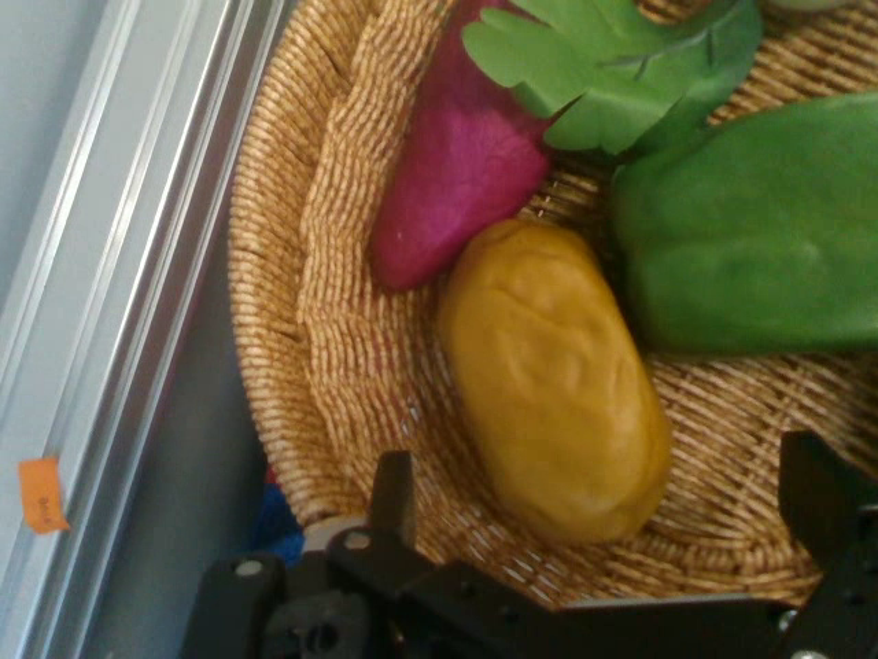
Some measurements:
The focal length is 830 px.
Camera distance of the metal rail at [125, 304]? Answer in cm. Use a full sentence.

The distance from the camera to the metal rail at [125, 304] is 37.0 centimetres.

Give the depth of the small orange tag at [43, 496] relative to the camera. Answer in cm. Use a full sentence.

The distance between the lens and the small orange tag at [43, 496] is 36.6 centimetres.

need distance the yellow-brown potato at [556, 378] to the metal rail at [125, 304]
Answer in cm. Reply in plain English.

Straight-line distance, the yellow-brown potato at [556, 378] to the metal rail at [125, 304]: 23.6 centimetres.

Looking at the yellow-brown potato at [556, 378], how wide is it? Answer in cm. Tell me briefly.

In reality, the yellow-brown potato at [556, 378] is 4.7 centimetres wide.

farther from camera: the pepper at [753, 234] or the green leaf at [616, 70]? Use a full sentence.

In terms of distance to the camera, between the pepper at [753, 234] and the green leaf at [616, 70] the larger belongs to the green leaf.

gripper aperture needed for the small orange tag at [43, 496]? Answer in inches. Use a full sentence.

The small orange tag at [43, 496] is approximately 0.7 inches in width.

